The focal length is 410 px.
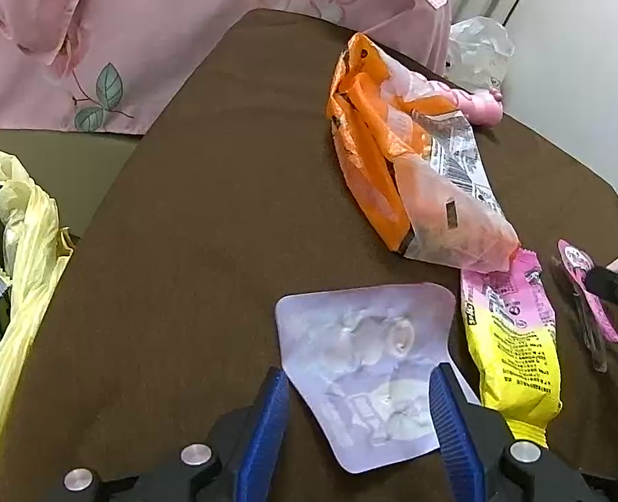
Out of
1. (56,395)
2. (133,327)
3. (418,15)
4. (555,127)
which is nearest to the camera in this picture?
(56,395)

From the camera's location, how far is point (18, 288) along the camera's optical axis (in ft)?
0.443

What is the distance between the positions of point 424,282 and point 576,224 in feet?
0.770

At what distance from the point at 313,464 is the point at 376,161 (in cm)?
13.9

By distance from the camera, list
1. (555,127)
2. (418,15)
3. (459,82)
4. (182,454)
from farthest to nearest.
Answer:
(459,82) → (555,127) → (418,15) → (182,454)

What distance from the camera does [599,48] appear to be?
3.307ft

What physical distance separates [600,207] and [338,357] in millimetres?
415

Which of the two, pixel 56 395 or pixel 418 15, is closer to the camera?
pixel 56 395

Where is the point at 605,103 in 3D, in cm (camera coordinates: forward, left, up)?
(96.2, -91.2, 49.5)

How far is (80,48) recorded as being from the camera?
39.9 cm

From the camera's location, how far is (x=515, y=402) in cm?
14.2

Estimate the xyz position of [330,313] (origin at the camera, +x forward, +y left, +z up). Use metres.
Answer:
(0.163, -0.009, -0.025)

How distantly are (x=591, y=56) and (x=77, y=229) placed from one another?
1.588m

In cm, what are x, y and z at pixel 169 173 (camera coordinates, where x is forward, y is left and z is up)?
(18.6, 6.8, 3.8)

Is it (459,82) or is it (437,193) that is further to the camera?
(459,82)

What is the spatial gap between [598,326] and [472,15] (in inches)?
84.68

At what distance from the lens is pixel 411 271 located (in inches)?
7.80

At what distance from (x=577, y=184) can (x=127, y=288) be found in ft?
1.519

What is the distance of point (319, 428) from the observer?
13.4cm

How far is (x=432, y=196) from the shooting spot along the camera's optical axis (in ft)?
0.553

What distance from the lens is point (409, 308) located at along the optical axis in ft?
0.571

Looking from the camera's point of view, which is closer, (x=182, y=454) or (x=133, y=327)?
(x=182, y=454)

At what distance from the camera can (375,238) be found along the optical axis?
20.4 centimetres
